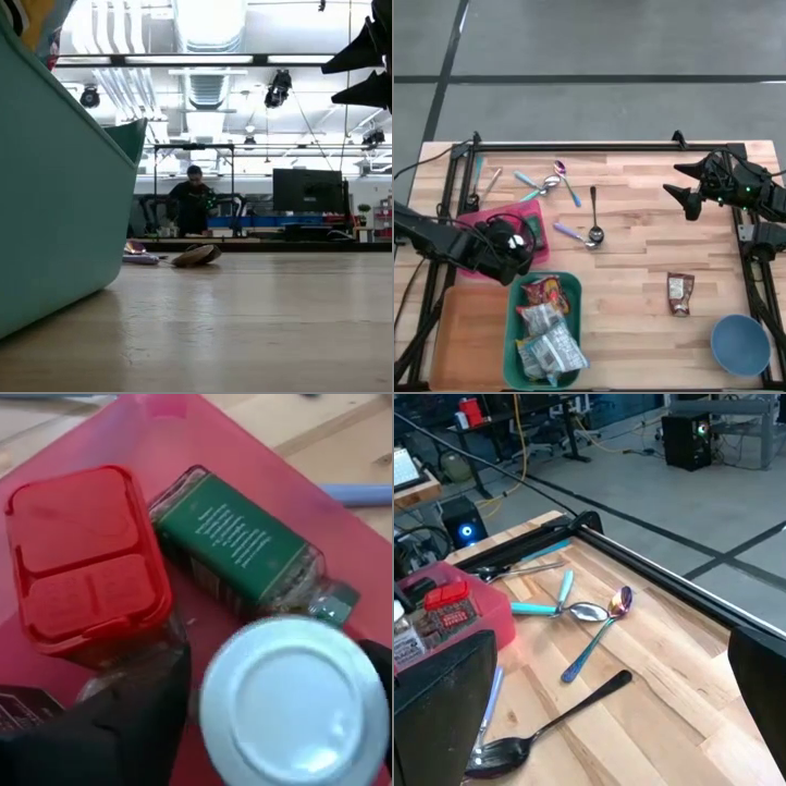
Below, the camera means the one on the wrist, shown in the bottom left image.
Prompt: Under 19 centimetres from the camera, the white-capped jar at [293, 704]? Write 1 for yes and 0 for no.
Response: 1

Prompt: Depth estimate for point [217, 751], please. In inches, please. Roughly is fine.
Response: That's 3 inches.

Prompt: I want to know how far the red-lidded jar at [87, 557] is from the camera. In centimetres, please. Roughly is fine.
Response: 12 centimetres from the camera.

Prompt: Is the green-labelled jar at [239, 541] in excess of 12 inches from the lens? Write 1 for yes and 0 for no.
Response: 0

